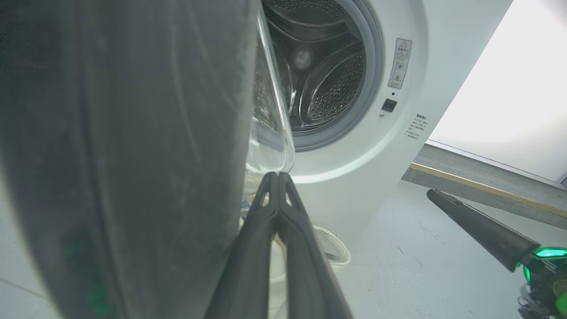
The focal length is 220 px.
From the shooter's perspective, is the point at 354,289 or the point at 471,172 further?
the point at 471,172

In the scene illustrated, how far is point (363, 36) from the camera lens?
0.368 m

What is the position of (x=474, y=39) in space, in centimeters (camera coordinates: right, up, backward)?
(30.4, 18.2, -32.8)

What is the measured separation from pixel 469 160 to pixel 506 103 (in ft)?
1.213

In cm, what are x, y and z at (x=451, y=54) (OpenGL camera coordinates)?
(27.7, 16.3, -34.5)

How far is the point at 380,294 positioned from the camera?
2.017 ft

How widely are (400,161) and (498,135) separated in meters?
1.369

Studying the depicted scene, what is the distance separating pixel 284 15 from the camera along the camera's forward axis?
2.215ft

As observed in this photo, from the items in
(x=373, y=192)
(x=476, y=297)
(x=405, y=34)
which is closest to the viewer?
(x=405, y=34)

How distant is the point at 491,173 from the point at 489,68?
1.953ft

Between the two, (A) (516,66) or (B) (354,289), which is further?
(A) (516,66)

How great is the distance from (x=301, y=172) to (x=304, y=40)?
0.440 m

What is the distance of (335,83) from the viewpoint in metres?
0.739

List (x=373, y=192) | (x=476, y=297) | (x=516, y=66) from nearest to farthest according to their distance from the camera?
1. (x=373, y=192)
2. (x=476, y=297)
3. (x=516, y=66)

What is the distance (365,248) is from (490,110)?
1.214m

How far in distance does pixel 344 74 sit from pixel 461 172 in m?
0.968

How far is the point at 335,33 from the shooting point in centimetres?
66.4

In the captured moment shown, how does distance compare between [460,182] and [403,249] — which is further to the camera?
[460,182]

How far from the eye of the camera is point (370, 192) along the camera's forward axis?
1.681ft

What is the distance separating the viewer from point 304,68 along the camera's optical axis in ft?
2.443

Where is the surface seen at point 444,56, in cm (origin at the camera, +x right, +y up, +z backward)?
(26.6, 16.1, -34.8)

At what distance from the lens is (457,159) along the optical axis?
1.287 metres

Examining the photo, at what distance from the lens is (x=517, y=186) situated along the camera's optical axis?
118.6 cm
